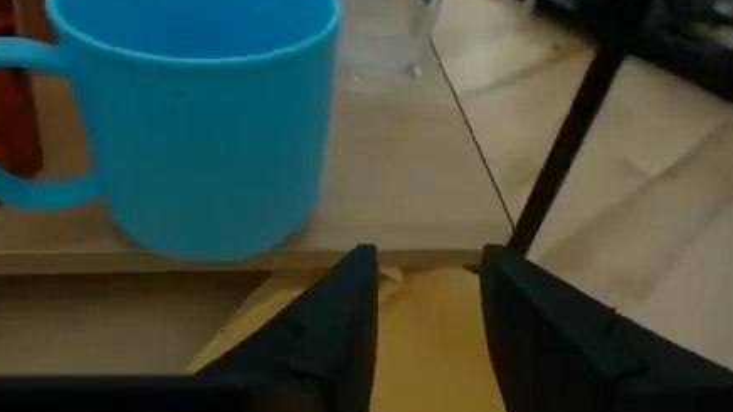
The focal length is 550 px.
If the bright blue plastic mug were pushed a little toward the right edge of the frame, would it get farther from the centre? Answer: no
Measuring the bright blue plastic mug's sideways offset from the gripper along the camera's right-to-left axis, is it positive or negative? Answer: positive
